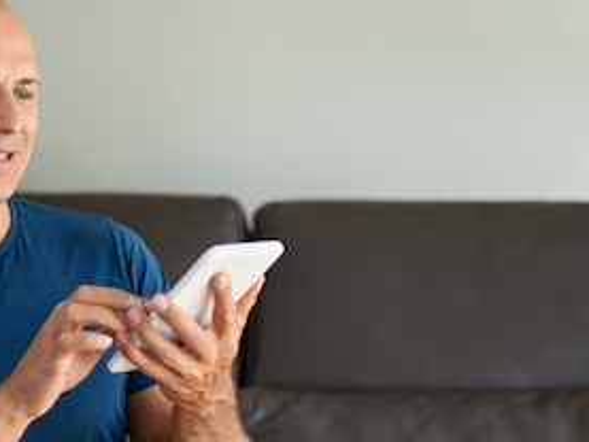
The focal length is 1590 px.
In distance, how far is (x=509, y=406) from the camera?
2125 mm

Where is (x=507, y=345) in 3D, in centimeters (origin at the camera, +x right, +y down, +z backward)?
(29, 17, -222)

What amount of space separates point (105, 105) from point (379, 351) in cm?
71

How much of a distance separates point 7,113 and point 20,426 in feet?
1.01

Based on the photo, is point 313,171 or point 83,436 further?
point 313,171

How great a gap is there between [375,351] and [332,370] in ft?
0.22

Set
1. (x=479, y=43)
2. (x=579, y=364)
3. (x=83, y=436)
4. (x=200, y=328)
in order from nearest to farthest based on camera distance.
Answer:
(x=200, y=328) < (x=83, y=436) < (x=579, y=364) < (x=479, y=43)

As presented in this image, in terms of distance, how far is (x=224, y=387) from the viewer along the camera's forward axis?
1.42 metres

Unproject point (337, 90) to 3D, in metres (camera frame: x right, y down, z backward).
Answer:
(0.07, -0.22, -2.63)

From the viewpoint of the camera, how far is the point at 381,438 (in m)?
2.07

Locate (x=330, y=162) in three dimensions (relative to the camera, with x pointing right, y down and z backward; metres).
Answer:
(0.06, -0.10, -2.65)

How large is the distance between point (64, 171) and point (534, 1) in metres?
0.82

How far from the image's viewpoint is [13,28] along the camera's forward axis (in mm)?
1538

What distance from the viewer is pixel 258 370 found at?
2.22 m

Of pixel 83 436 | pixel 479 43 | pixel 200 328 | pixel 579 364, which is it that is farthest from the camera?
pixel 479 43

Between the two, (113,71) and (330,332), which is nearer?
(330,332)

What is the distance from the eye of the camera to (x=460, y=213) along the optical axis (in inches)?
90.7

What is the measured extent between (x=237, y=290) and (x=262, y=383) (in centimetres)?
90

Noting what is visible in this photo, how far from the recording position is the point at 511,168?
2649mm

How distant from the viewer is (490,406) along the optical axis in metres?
2.12

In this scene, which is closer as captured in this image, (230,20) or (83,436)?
(83,436)

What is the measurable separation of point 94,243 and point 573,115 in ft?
4.07

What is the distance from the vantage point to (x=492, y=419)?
2.10 meters
